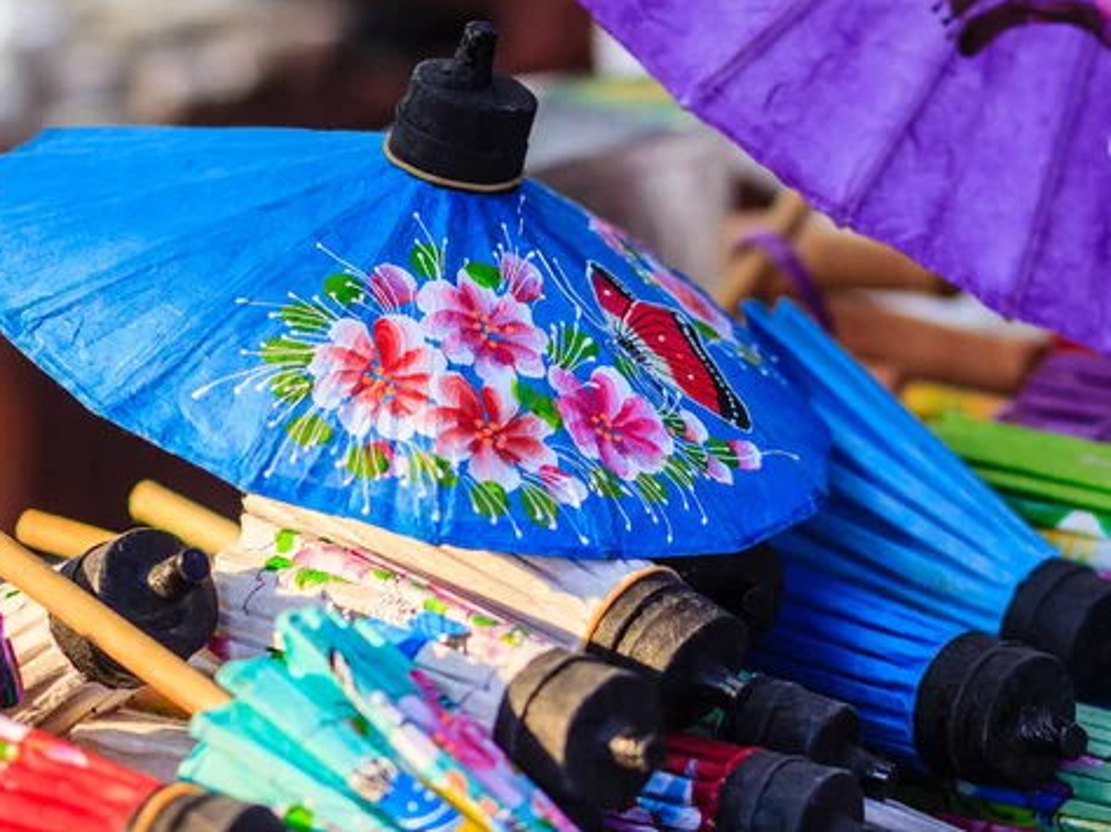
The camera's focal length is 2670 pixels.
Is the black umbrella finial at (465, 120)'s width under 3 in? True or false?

True.

